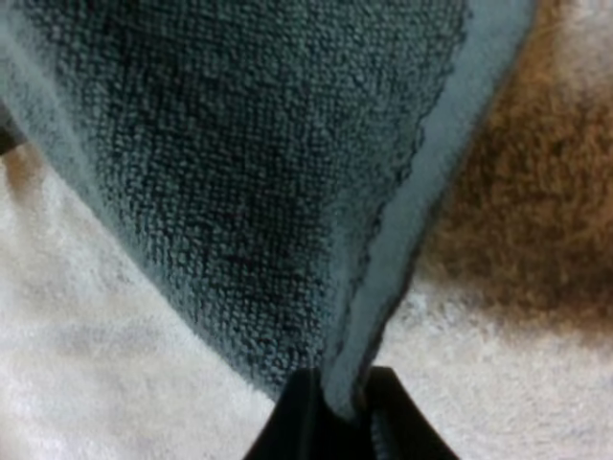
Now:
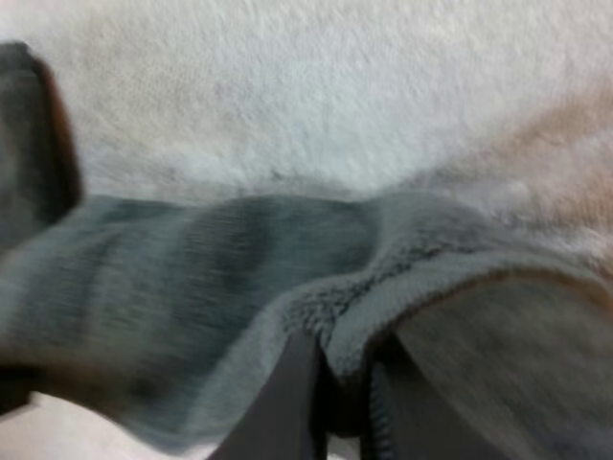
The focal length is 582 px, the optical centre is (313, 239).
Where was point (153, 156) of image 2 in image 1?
out of view
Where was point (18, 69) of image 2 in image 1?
out of view
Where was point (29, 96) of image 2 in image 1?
out of view
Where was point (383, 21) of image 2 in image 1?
out of view
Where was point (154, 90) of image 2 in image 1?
out of view
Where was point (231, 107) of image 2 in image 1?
out of view
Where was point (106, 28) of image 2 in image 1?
out of view
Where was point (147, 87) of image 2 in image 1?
out of view
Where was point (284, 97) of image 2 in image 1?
out of view
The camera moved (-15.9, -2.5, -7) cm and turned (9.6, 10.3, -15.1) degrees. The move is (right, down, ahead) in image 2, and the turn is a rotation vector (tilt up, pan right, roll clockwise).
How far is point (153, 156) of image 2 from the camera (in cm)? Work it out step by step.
Match in image 1: out of view, so can't triangulate
Depth by eye ≈ 36.8 cm
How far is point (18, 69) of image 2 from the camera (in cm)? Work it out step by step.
Match in image 1: out of view, so can't triangulate
Depth by eye ≈ 39.3 cm
